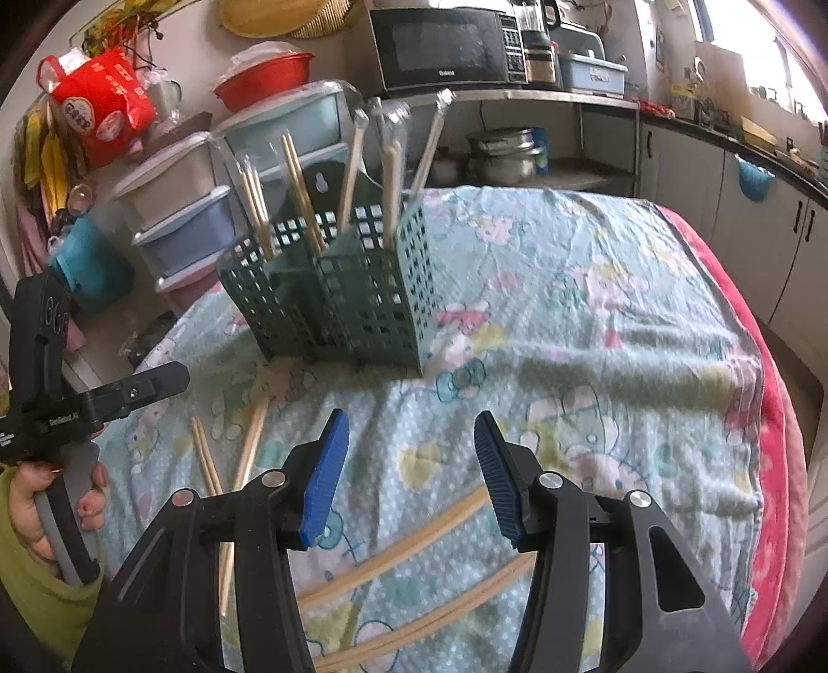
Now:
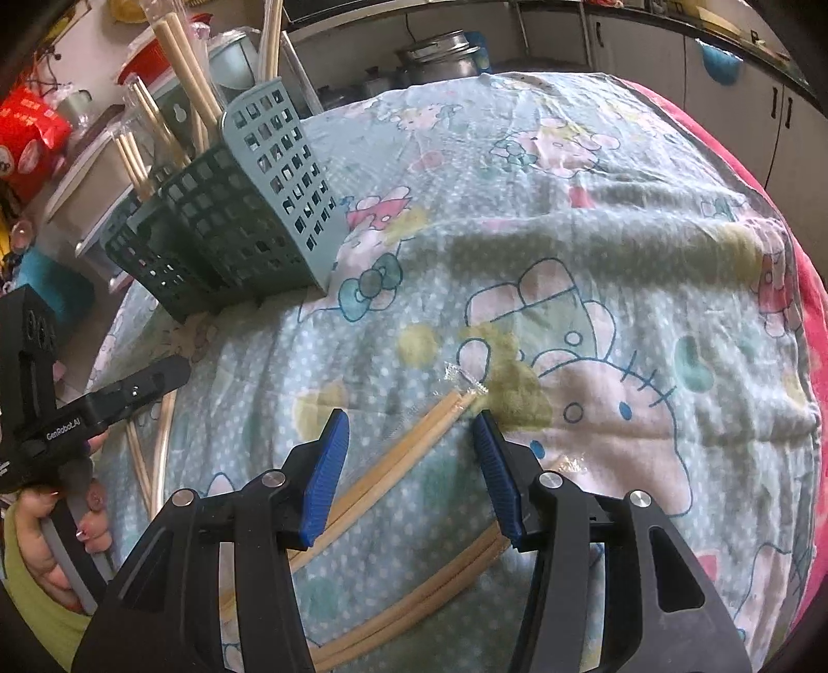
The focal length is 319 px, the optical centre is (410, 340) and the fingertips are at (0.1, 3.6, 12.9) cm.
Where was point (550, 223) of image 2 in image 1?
[590, 360]
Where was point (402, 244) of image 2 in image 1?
[488, 354]
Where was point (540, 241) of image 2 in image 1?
[581, 371]
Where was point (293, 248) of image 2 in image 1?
[412, 338]
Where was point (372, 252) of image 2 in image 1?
[464, 355]
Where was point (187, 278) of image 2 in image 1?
[298, 329]
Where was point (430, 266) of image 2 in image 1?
[505, 375]
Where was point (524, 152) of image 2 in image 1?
[577, 288]
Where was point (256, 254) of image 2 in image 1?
[375, 333]
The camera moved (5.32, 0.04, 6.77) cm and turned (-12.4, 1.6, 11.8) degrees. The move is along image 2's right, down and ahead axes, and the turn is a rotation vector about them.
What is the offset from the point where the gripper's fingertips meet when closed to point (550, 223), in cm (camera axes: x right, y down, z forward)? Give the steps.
In image 1: (590, 360)
Lens distortion: too large to triangulate
Estimated depth ≈ 14.2 cm
Right of the camera ≈ 7.1 cm
Down from the camera ≈ -5.9 cm
From the fingertips = (right, down, depth) − fingertips = (7.1, -5.9, 14.2) − (0.1, 3.6, 12.9) = (7.0, -9.5, 1.3) cm
Would the fingertips close on that exact spot? no
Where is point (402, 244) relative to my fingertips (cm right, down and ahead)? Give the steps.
In image 1: (488, 354)
Lens distortion: small
Corrected for the turn = (488, 354) rotated by (12.4, -1.6, -11.8) degrees = (474, 269)
Disparity in x = 474 − 402 = 72 px
Pixels from centre = 474 − 410 = 64 px
Depth = (focal length × move right − pixels from centre × move ahead) / disparity = (319 × 5.32 − 64 × 6.77) / 72 = (1697.08 − 433.28) / 72 = 1263.8 / 72 = 17.6 cm
Right of the camera ≈ -0.5 cm
Down from the camera ≈ -5.5 cm
From the fingertips = (right, down, depth) − fingertips = (-0.5, -5.5, 17.6) − (0.1, 3.6, 12.9) = (-0.6, -9.1, 4.7) cm
Would the fingertips close on that exact spot? no
